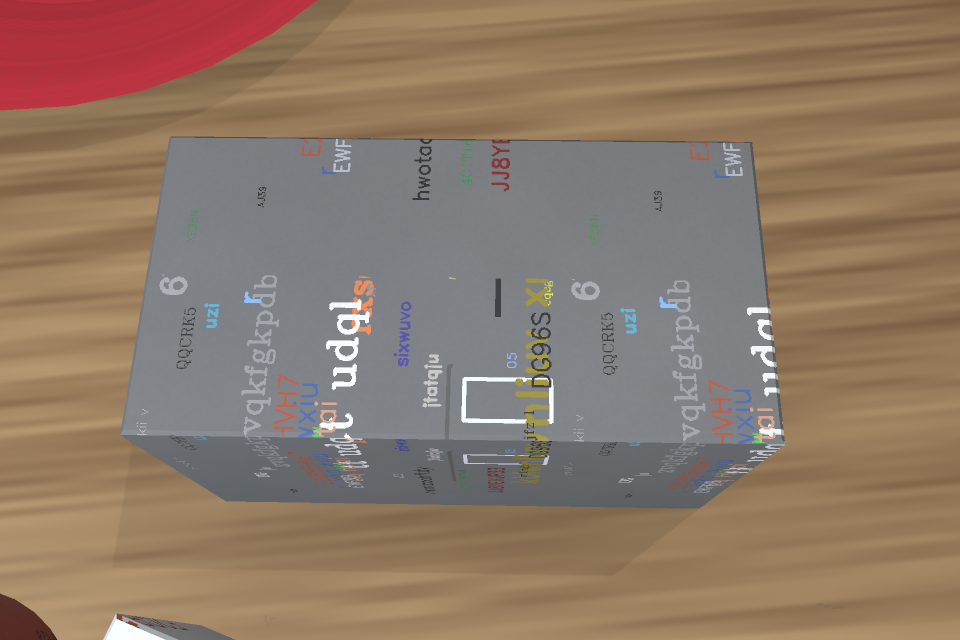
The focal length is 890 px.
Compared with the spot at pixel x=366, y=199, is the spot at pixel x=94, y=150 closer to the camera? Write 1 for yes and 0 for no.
0

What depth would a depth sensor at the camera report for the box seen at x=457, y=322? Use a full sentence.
The depth at the box seen at x=457, y=322 is 17.0 centimeters.

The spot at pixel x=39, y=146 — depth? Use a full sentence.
From the lens, the spot at pixel x=39, y=146 is about 27.0 centimeters away.

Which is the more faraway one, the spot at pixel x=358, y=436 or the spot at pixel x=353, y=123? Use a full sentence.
Of the pair the spot at pixel x=358, y=436 and the spot at pixel x=353, y=123, the one farther out is the spot at pixel x=353, y=123.

